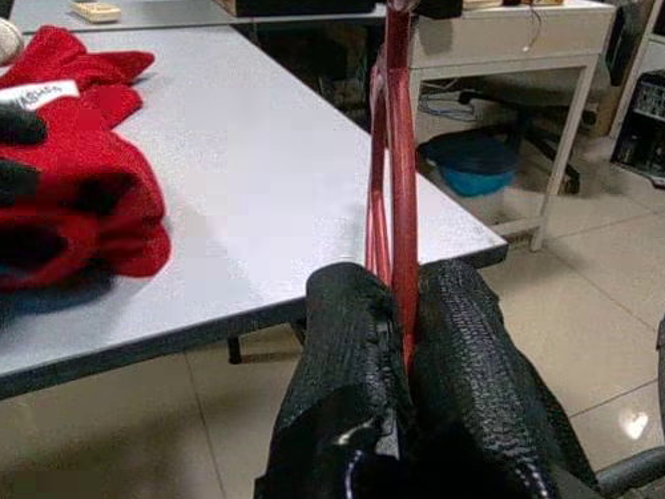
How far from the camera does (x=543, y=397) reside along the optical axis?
0.066 metres

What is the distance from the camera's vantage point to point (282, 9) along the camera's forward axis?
956 mm

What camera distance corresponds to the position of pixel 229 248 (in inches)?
14.13

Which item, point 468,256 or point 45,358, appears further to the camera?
point 468,256

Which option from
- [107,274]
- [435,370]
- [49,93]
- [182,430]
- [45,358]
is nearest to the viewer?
[435,370]

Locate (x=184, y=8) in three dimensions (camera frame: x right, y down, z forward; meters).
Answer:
(-0.278, -0.450, 0.997)

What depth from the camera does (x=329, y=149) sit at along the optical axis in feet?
1.634

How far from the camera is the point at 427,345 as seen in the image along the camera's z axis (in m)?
0.073

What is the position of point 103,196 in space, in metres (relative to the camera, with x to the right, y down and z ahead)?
(-0.129, -0.030, 0.304)

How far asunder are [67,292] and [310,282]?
10.58 inches

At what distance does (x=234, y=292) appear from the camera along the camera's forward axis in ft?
1.056

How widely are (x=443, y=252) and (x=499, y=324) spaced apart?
0.291 m

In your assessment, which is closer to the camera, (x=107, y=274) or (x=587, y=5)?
(x=107, y=274)

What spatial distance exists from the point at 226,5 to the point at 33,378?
35.23 inches

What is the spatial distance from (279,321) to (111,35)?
0.700 m

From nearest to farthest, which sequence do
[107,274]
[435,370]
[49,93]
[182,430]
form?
[435,370] < [107,274] < [49,93] < [182,430]

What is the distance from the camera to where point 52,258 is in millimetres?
289

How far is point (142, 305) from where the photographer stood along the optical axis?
0.307m

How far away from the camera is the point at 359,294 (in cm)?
7.8

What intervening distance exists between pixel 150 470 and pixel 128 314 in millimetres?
810

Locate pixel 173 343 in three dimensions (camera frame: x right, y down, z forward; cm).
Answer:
(-8.7, 5.2, 29.9)

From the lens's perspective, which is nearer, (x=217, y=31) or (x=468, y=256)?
(x=468, y=256)

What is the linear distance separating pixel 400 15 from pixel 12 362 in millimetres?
266
